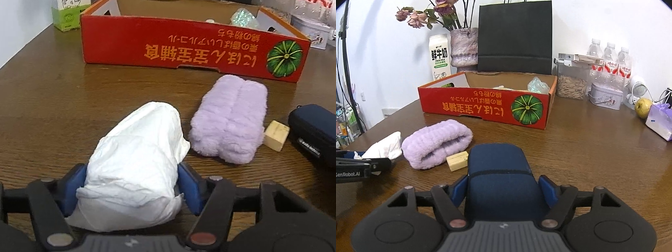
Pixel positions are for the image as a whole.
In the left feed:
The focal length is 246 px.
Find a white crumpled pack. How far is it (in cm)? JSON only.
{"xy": [137, 168], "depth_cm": 12.9}
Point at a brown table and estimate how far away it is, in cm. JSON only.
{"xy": [29, 99], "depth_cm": 26.8}
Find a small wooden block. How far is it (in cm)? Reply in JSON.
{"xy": [277, 135], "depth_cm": 19.6}
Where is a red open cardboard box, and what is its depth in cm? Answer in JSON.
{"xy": [186, 50], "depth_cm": 31.0}
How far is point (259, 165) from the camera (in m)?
0.185
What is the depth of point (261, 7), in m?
0.473
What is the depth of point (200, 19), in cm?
49.2
